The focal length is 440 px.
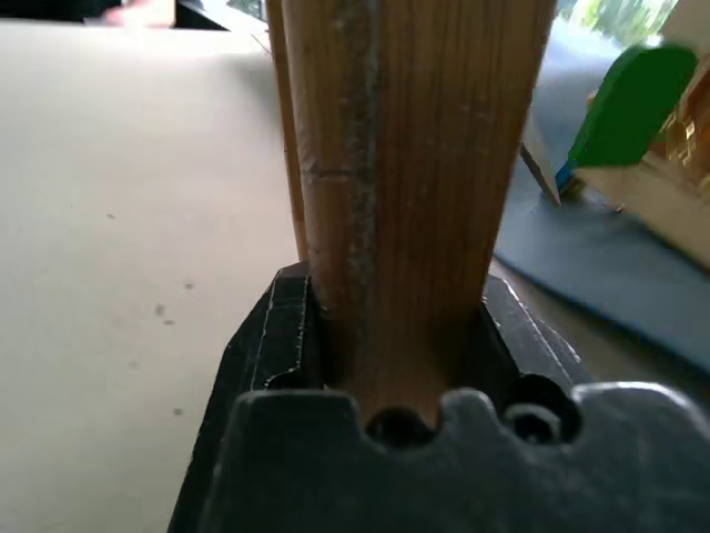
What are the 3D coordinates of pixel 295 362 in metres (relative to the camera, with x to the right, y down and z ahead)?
(-0.008, 0.014, 0.064)

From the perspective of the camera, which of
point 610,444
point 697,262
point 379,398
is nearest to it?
point 610,444

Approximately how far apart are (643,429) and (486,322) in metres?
0.03

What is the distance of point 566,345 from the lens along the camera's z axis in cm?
6.8

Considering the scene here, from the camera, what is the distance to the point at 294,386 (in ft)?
0.21

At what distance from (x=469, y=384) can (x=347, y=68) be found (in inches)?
2.28

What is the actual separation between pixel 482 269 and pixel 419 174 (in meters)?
0.02

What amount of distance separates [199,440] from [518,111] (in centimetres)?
6.8

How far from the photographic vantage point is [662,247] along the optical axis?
25.2 cm

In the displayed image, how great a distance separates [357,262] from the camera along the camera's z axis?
0.07 meters

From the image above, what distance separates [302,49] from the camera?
6.7 cm

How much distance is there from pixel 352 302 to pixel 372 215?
14mm

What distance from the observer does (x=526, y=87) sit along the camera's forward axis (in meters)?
0.06

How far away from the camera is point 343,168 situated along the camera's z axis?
0.229ft

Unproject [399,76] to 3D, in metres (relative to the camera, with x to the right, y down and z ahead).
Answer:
(0.007, -0.028, 0.064)

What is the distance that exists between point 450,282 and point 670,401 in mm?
34

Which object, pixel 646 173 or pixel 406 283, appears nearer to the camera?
pixel 406 283

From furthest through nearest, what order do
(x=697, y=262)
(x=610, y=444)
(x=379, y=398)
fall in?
(x=697, y=262)
(x=379, y=398)
(x=610, y=444)

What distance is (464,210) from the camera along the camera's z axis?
0.221 ft

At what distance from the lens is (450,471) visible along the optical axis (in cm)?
5.1

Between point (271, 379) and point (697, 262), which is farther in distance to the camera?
point (697, 262)

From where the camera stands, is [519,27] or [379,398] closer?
[519,27]

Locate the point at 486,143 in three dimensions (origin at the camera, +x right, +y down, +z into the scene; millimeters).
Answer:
(21, -19, 67)
